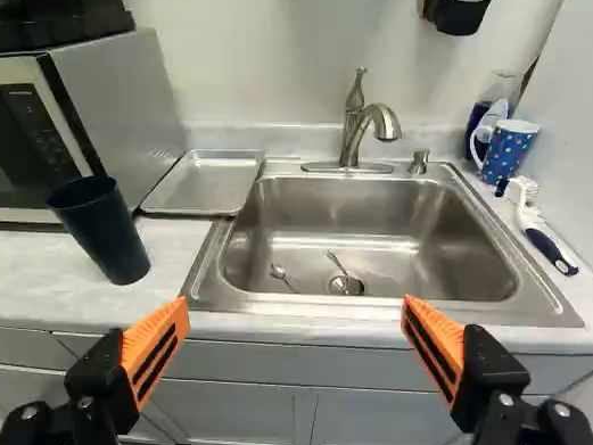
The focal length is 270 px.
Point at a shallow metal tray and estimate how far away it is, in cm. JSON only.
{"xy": [209, 183], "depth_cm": 73.2}
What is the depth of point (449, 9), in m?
0.559
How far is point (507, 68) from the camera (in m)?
0.683
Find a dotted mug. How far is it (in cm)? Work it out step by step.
Position in the image: (511, 138)
Opposite edges: (500, 121), (515, 171)
Span in the image = √((515 - 500)² + (171 - 121)²) = 52 px
Real span ≈ 12.9 cm
Distance = focal length × real span / span in the image = 270 × 12.9 / 52 = 67.0 cm
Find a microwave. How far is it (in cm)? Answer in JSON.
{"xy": [21, 124], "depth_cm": 42.1}
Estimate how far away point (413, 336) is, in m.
0.164
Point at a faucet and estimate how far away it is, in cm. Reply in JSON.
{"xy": [348, 156], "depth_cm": 74.2}
